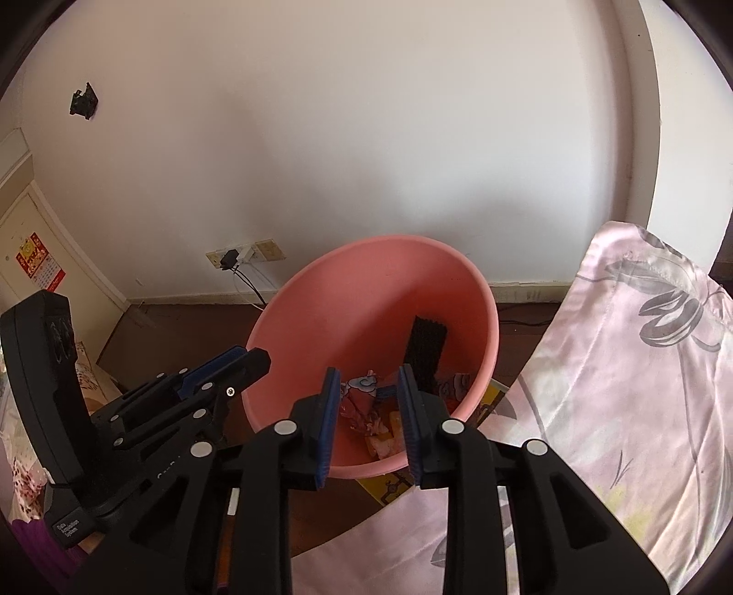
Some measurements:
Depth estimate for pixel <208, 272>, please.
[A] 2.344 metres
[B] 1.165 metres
B
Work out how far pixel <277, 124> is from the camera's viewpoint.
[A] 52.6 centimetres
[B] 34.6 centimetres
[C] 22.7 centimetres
A
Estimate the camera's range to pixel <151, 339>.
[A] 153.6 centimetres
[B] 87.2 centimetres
A
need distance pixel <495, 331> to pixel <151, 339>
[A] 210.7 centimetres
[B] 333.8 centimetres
A
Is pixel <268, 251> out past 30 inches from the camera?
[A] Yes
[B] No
A
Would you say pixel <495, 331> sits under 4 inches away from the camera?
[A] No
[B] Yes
A
